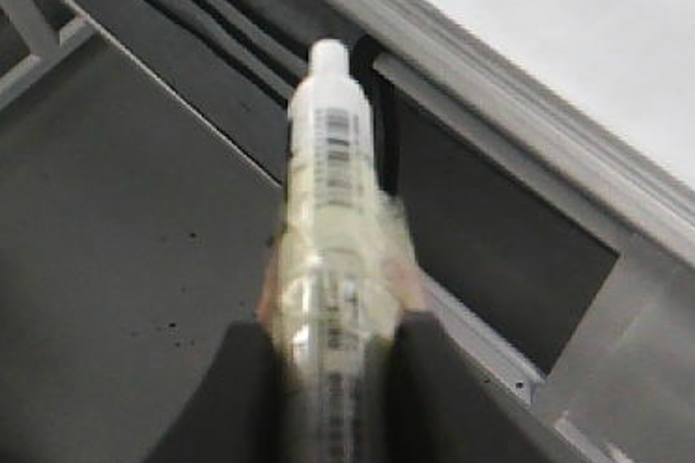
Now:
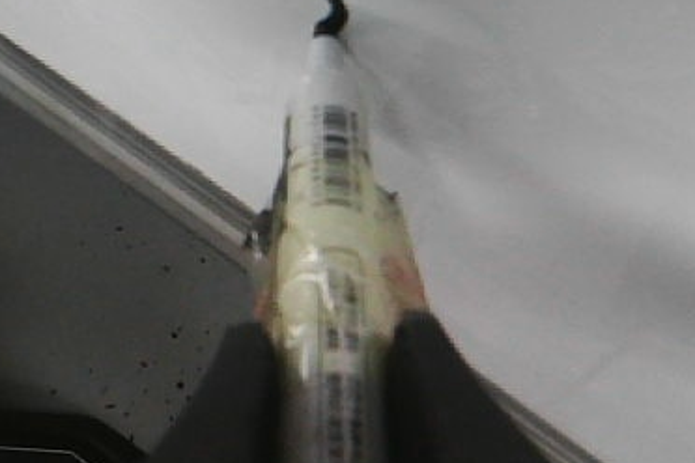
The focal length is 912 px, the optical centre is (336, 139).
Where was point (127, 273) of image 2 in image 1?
[171, 371]
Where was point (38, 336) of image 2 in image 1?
[71, 422]
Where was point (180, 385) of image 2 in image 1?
out of view
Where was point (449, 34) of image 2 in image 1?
out of view
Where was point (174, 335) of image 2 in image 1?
hidden
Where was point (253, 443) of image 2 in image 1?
on the gripper
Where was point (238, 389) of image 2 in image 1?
on the gripper
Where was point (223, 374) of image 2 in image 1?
on the gripper
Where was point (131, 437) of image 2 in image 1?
out of view
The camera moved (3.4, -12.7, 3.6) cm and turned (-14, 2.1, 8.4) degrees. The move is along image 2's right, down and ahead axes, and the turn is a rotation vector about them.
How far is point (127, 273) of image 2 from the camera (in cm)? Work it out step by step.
Match in image 1: (171, 371)
Lens distortion: small
Without the rotation = (171, 371) rotated by (14, -2.1, -8.4) degrees = (161, 168)
Parallax in y = 168 - 273 = -105 px
Pixels from centre = 168 - 139 = 29 px
Depth = (focal length × move down - pixels from centre × move ahead) / parallax = (912 × (-12.7) - 29 × 3.6) / (-105) = (-11582.4 - 104.4) / (-105) = -11686.8 / (-105) = 111.3 cm
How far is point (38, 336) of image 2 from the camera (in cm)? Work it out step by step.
Match in image 1: (71, 422)
Lens distortion: small
Without the rotation = (71, 422) rotated by (14, -2.1, -8.4) degrees = (75, 229)
Parallax in y = 229 - 336 = -107 px
Pixels from centre = 229 - 139 = 90 px
Depth = (focal length × move down - pixels from centre × move ahead) / parallax = (912 × (-12.7) - 90 × 3.6) / (-107) = (-11582.4 - 324) / (-107) = -11906.4 / (-107) = 111.3 cm
